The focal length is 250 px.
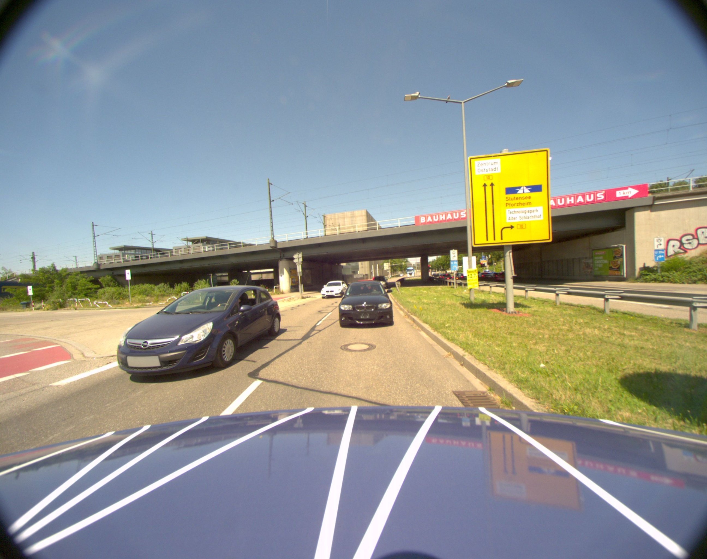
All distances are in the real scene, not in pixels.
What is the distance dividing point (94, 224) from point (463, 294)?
66.8 meters

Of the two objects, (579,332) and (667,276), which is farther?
(667,276)

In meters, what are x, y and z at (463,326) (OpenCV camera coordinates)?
(2.94, 1.21, 6.75)

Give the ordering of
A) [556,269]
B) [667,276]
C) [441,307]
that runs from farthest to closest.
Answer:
1. [556,269]
2. [667,276]
3. [441,307]

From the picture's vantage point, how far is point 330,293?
67.2 ft

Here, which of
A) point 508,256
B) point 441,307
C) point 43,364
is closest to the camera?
point 43,364

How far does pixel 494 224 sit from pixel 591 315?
4.11 metres

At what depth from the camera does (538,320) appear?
774cm

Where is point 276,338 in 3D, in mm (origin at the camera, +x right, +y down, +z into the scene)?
(-2229, 1583, 7031)

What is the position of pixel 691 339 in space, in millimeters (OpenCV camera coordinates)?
(6956, 1176, 5138)

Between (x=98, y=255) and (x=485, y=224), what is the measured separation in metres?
67.7

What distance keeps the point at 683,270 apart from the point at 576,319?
19442 mm

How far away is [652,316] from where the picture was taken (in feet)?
27.3

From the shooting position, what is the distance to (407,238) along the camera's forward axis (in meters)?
28.7

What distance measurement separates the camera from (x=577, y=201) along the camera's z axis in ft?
69.6

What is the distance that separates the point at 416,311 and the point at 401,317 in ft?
2.12

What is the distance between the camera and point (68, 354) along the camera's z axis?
6827 mm

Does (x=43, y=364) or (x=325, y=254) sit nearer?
(x=43, y=364)

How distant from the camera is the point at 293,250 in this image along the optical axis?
114ft

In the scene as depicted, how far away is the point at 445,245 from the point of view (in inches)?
1207

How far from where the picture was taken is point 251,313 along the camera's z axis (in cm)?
571

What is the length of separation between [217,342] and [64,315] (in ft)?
83.4

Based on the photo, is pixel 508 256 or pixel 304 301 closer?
pixel 304 301
